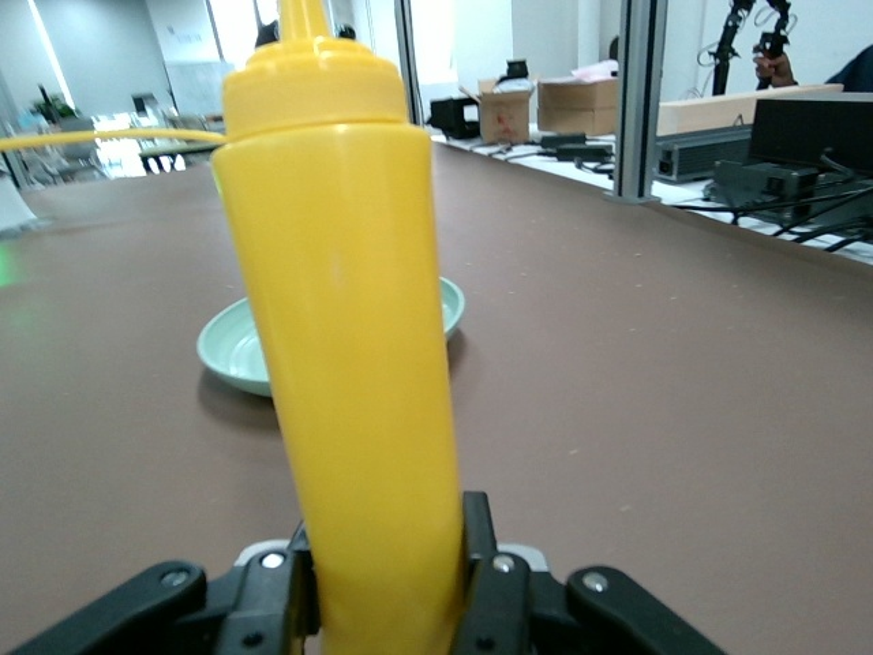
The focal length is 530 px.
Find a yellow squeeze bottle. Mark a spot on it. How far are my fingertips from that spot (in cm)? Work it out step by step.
Where the fingertips would meet: at (405, 522), depth ~ 16.4 cm
Yellow squeeze bottle: at (322, 167), depth ~ 8.4 cm
Forward = object depth - fingertip depth = 8.4 - 16.4 = -8.0 cm
Right of the fingertips ~ -0.8 cm
Down from the fingertips ~ -8.6 cm
Straight-line distance = sqrt(forward**2 + right**2 + down**2) = sqrt((-8.0)**2 + (-0.8)**2 + (-8.6)**2) = 11.8 cm
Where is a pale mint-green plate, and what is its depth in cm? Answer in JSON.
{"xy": [228, 344], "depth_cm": 40.0}
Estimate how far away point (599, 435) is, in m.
0.285
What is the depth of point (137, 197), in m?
1.192
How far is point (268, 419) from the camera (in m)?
0.330
